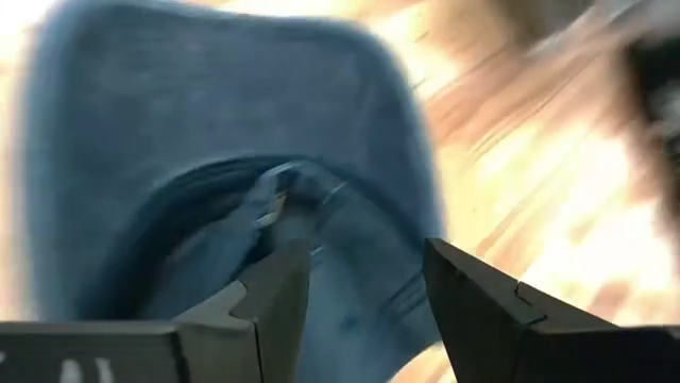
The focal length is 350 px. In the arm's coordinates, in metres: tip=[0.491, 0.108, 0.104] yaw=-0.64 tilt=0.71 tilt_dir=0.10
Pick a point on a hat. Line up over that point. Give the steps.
Hat: at (213, 160)
Spot straight below the gripper: (276, 246)
Offset right in the image ≈ -0.035 m
Offset up in the image ≈ 0.042 m
Image right, in the arm's axes = (cos(yaw), sin(yaw)) = (cos(-0.64), sin(-0.64)) = (0.802, -0.597)
Image up, in the arm's axes = (-sin(yaw), cos(yaw)) = (0.597, 0.802)
Move = offset right * image right + offset up * image up = -0.035 * (0.802, -0.597) + 0.042 * (0.597, 0.802) = (-0.003, 0.055) m
New position = tip + move = (0.491, 0.108) + (-0.003, 0.055) = (0.488, 0.163) m
Distance to move = sqrt((-0.003)^2 + 0.055^2) = 0.055 m
Lined up before the move (within 0.02 m)? 0.055 >= 0.02, so no
